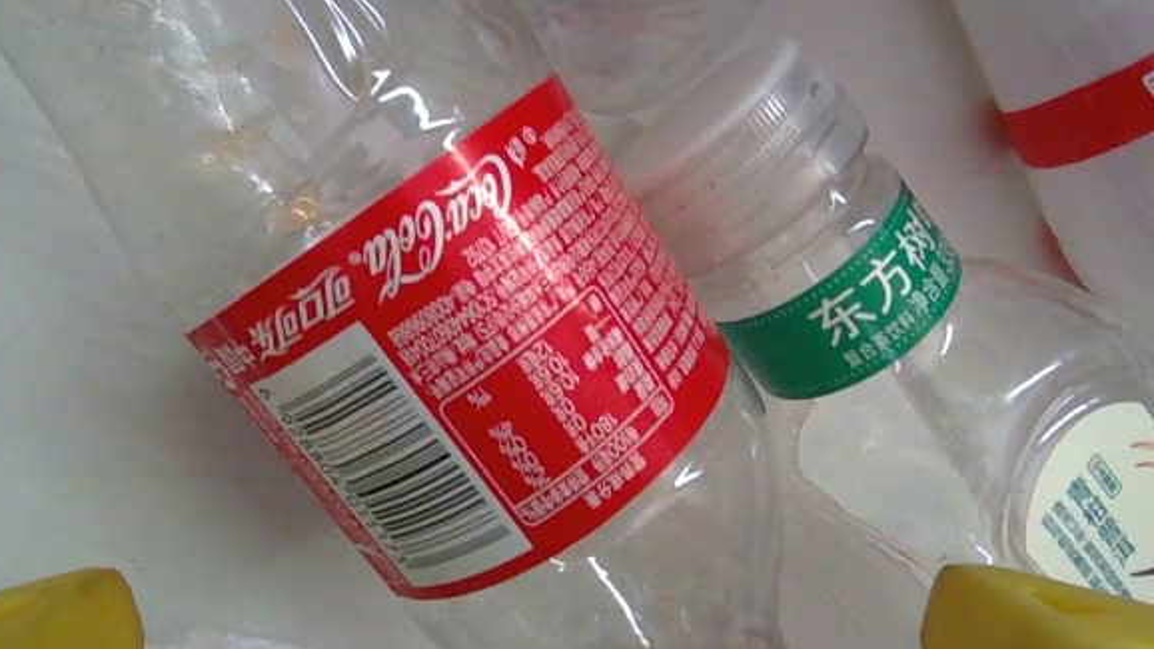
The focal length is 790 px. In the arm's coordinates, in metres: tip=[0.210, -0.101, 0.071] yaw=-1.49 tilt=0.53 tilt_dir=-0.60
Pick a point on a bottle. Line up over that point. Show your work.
Bottle: pixel (326, 138)
Going straight down, the gripper lands at: (525, 605)
Offset right in the image ≈ -0.022 m
Offset up in the image ≈ 0.054 m
Image right, in the arm's axes = (cos(yaw), sin(yaw)) = (cos(-1.49), sin(-1.49)) = (0.081, -0.997)
Image up, in the arm's axes = (-sin(yaw), cos(yaw)) = (0.997, 0.081)
Move = offset right · image right + offset up · image up = -0.022 · (0.081, -0.997) + 0.054 · (0.997, 0.081) = (0.052, 0.026) m
Target = tip + move = (0.210, -0.101) + (0.052, 0.026) = (0.262, -0.075) m
Distance to move = √(0.052² + 0.026²) = 0.058 m
Already lined up (within 0.02 m)? 0.058 ≥ 0.02, so no
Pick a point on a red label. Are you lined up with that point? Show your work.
Red label: pixel (490, 358)
Going straight down, the gripper lands at: (525, 605)
Offset right in the image ≈ -0.006 m
Offset up in the image ≈ 0.031 m
Image right, in the arm's axes = (cos(yaw), sin(yaw)) = (cos(-1.49), sin(-1.49)) = (0.081, -0.997)
Image up, in the arm's axes = (-sin(yaw), cos(yaw)) = (0.997, 0.081)
Move = offset right · image right + offset up · image up = -0.006 · (0.081, -0.997) + 0.031 · (0.997, 0.081) = (0.030, 0.008) m
Target = tip + move = (0.210, -0.101) + (0.030, 0.008) = (0.240, -0.093) m
Distance to move = √(0.030² + 0.008²) = 0.031 m
Lined up (within 0.02 m)? 0.031 ≥ 0.02, so no
